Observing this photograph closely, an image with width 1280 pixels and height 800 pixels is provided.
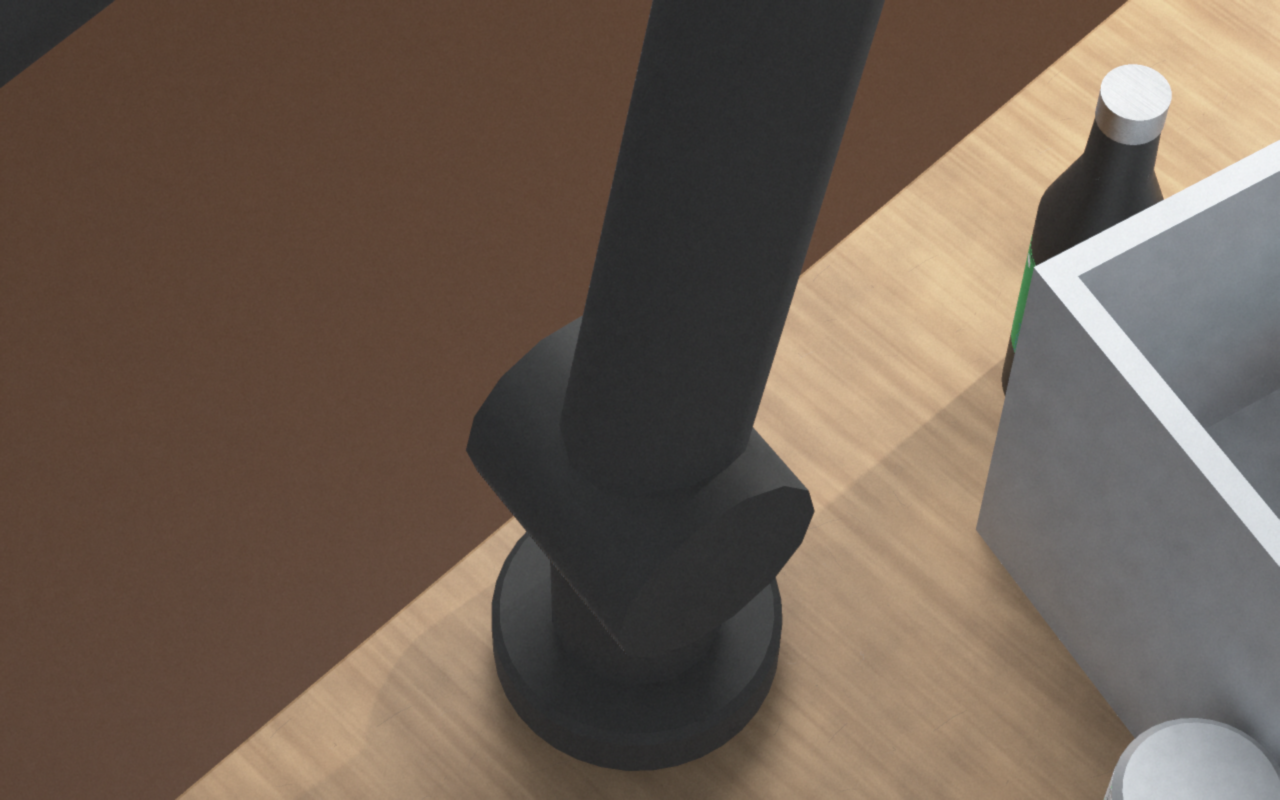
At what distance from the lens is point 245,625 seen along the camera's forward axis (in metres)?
2.273

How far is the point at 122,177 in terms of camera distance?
2.504 meters

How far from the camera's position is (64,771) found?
2.205m

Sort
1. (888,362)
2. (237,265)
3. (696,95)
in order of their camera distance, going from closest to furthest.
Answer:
(696,95) < (888,362) < (237,265)

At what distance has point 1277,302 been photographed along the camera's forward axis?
4.316ft

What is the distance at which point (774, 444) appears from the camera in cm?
138.7

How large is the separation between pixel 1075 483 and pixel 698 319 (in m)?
0.253

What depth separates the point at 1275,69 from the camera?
1.512m

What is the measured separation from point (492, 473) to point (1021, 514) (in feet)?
0.855

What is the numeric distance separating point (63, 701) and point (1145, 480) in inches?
49.84

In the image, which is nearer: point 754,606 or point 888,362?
point 754,606

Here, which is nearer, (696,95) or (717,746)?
(696,95)

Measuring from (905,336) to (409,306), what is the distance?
1.068m

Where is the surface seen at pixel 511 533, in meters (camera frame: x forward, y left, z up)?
(1.359, 0.061, -0.063)

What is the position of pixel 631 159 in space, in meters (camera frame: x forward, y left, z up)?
(1.027, 0.003, 0.086)

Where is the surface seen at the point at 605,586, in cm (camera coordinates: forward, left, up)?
(115.5, 1.4, -7.5)

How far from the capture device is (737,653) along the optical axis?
1288mm

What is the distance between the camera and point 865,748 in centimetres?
130.2

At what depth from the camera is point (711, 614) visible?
1.207 m

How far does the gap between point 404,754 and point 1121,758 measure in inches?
12.88

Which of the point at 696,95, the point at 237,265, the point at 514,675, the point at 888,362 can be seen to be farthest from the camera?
the point at 237,265

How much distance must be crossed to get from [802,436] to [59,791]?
1003mm
